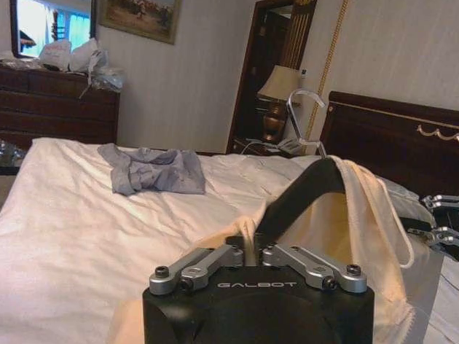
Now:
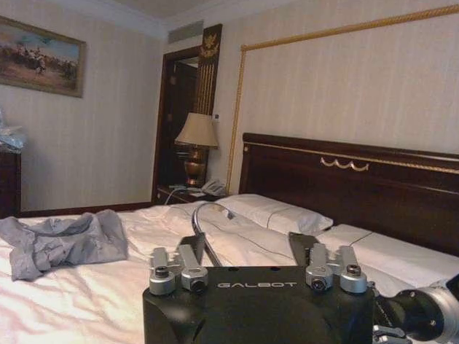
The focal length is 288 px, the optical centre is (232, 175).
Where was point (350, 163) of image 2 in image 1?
[456, 135]
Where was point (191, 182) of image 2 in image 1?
[268, 138]
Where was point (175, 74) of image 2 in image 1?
[266, 25]
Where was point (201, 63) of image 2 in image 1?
[294, 14]
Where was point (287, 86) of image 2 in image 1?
[392, 39]
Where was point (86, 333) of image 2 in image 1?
[168, 244]
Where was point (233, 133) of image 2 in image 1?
[319, 91]
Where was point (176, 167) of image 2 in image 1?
[254, 123]
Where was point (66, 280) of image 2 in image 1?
[153, 201]
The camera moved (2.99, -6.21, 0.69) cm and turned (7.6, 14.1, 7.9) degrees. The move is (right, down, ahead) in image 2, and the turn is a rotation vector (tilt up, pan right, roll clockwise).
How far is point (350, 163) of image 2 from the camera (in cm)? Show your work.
In image 1: (456, 135)
Lens distortion: small
Without the rotation = (456, 135) rotated by (-7.6, -14.1, -7.9) degrees = (353, 155)
Disparity in y = 155 - 163 = -8 px, too small to triangulate
Depth by eye ≈ 193.4 cm
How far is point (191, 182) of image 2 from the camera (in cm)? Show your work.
In image 1: (268, 138)
Lens distortion: small
Without the rotation = (268, 138) rotated by (-7.6, -14.1, -7.9) degrees = (194, 177)
Disparity in y = 177 - 182 = -5 px, too small to triangulate
Depth by eye ≈ 291.2 cm
